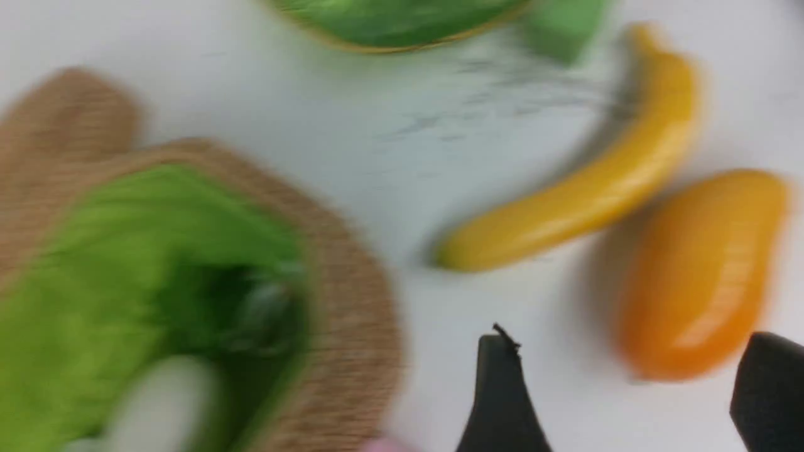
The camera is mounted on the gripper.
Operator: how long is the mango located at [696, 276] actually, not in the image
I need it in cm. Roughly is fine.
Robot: approximately 11 cm
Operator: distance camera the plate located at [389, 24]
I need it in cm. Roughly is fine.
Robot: approximately 36 cm
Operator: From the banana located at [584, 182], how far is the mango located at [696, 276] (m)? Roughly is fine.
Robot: approximately 0.07 m
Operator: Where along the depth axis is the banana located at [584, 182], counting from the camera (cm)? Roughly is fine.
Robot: approximately 31 cm
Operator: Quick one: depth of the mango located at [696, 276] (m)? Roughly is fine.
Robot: approximately 0.26 m
